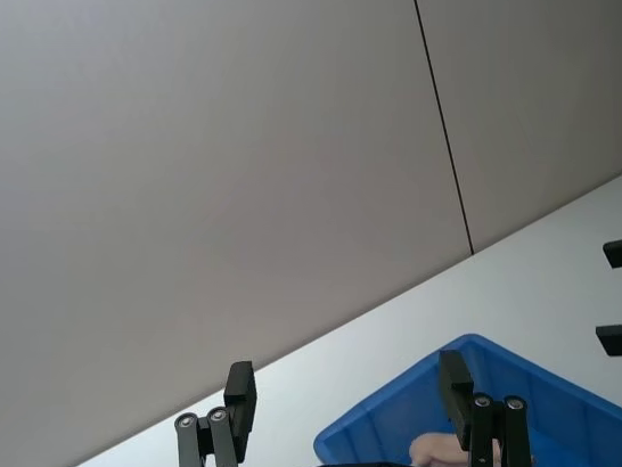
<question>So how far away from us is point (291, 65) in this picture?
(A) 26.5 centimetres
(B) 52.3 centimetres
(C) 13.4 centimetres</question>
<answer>(B) 52.3 centimetres</answer>
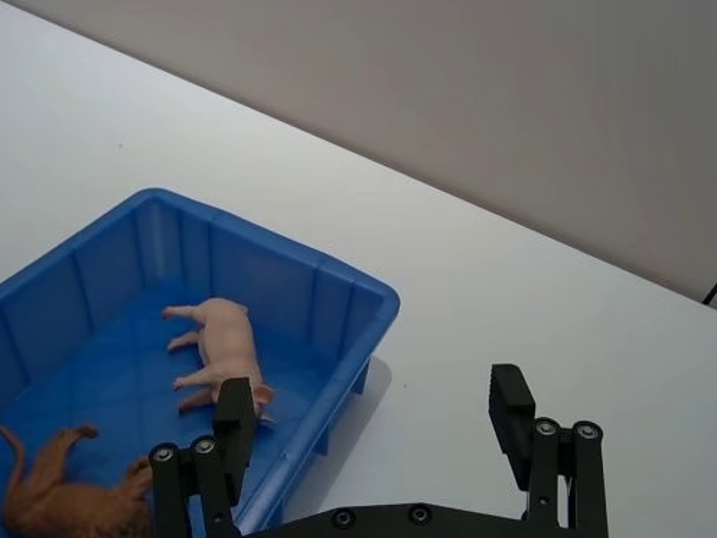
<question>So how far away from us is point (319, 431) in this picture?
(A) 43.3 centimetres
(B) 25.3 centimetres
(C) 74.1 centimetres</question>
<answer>(B) 25.3 centimetres</answer>
